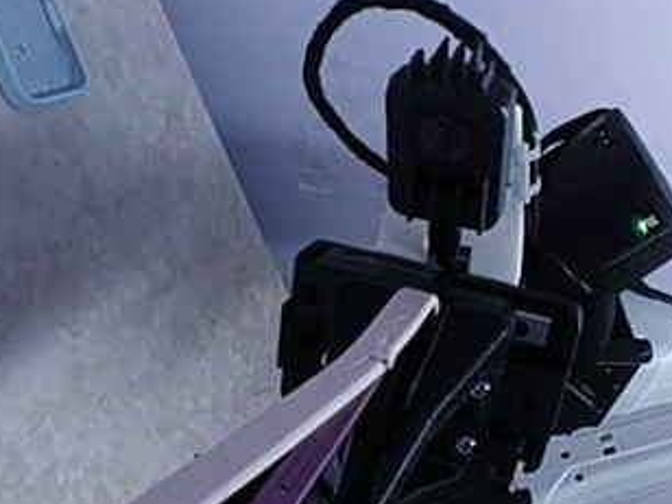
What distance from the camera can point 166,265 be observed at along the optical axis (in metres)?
0.480

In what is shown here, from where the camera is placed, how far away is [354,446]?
0.637 ft

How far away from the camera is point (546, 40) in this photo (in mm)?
630

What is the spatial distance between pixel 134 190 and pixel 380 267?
0.261 metres

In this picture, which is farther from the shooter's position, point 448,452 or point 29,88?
point 29,88

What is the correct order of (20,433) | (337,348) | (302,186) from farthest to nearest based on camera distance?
(302,186) > (20,433) > (337,348)

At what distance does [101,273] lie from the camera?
40.8 cm

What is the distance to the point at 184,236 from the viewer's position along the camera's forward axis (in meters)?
0.514

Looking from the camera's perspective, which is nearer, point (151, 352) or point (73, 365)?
point (73, 365)

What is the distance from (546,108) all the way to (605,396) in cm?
32.8

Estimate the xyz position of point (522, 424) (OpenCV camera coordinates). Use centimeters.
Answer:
(6.3, 5.8, 25.1)

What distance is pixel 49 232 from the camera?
1.232 ft

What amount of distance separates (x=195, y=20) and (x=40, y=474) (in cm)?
49.2

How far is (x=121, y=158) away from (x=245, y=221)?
0.554ft

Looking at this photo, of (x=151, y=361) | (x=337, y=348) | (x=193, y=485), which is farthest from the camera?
(x=151, y=361)

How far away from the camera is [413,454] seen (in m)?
0.200

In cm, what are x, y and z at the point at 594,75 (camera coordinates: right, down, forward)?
(22.4, -15.0, 62.7)

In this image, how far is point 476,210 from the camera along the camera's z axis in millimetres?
225

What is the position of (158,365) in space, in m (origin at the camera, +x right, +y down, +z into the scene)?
(-0.101, 0.065, 0.430)

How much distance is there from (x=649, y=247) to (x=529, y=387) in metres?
0.098

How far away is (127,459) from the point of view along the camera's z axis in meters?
0.372

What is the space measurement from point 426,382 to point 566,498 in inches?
13.00
